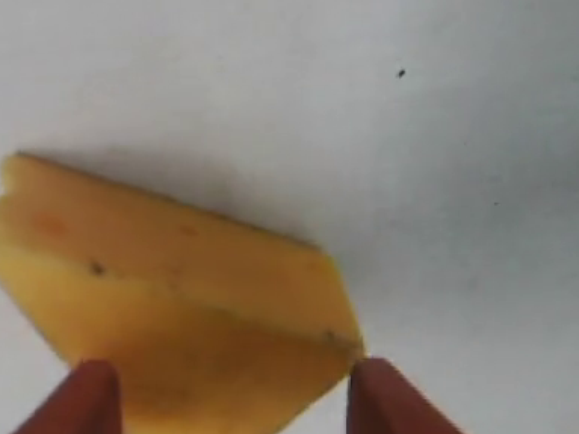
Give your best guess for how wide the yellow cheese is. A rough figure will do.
I'd say 6 cm.
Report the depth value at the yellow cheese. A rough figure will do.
12 cm or so.
